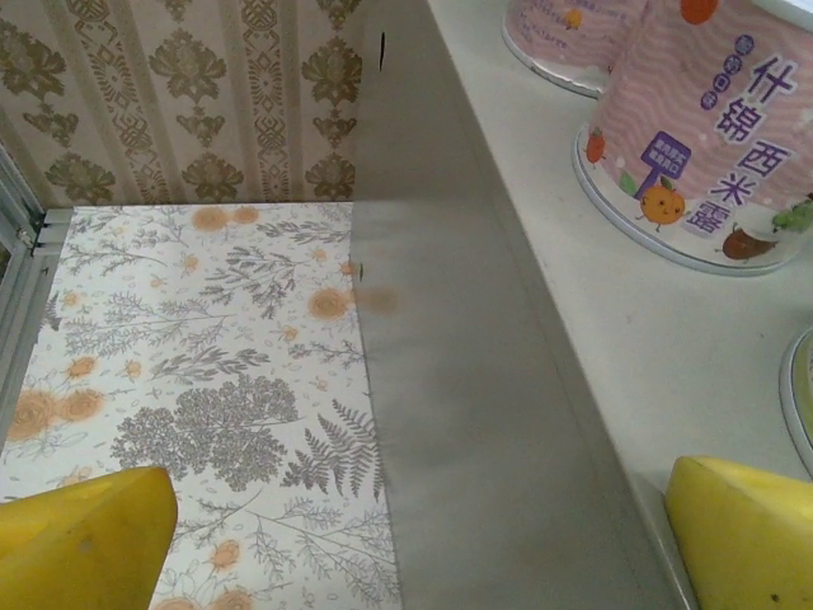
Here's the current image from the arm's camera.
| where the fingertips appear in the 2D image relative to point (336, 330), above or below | Below |
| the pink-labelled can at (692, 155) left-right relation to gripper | Right |
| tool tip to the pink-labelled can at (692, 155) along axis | 5.0 cm |
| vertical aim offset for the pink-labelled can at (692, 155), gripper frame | 5.3 cm up |
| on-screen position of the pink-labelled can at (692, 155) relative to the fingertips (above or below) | Above |
